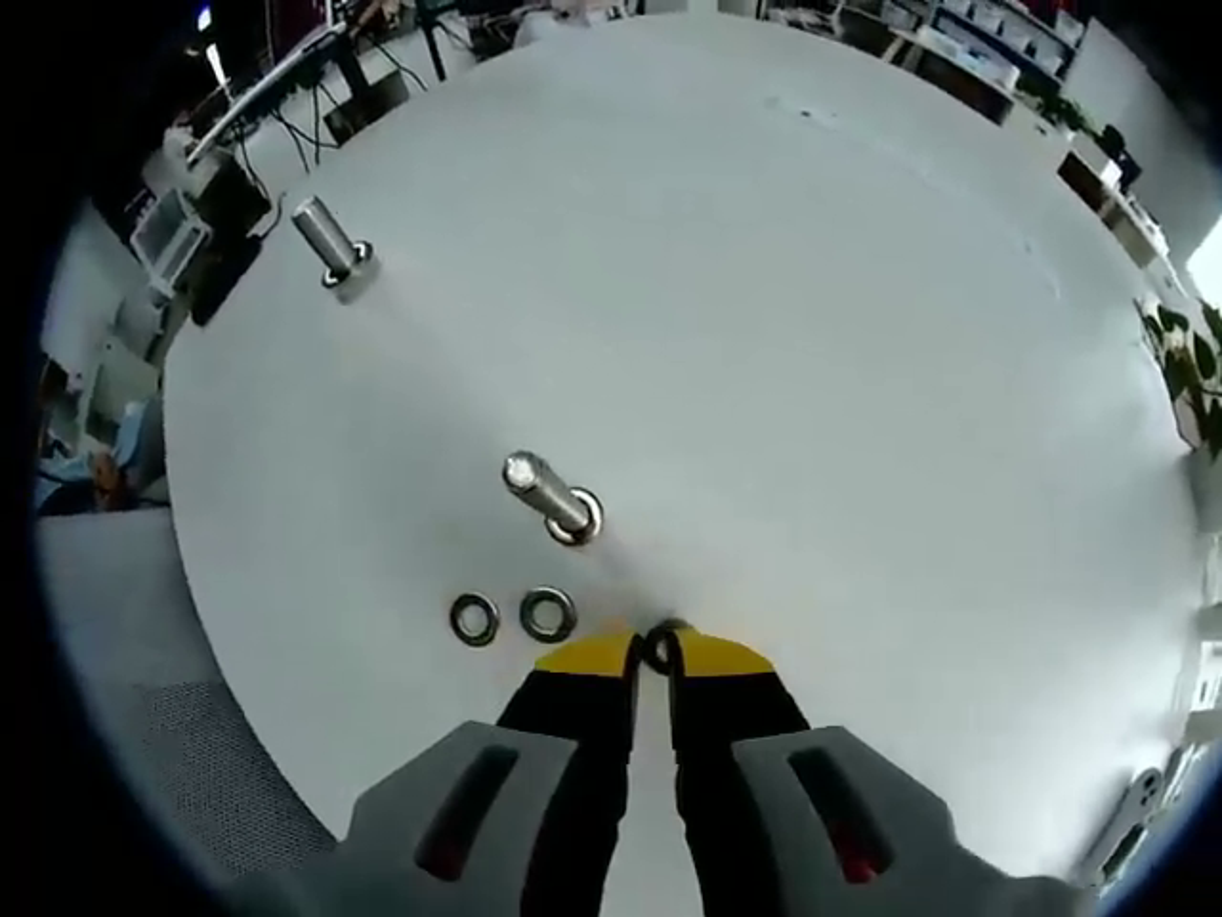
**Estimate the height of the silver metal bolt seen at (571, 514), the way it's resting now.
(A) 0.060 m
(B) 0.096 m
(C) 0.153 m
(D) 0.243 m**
(A)

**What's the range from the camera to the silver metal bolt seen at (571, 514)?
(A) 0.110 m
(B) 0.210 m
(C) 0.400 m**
(A)

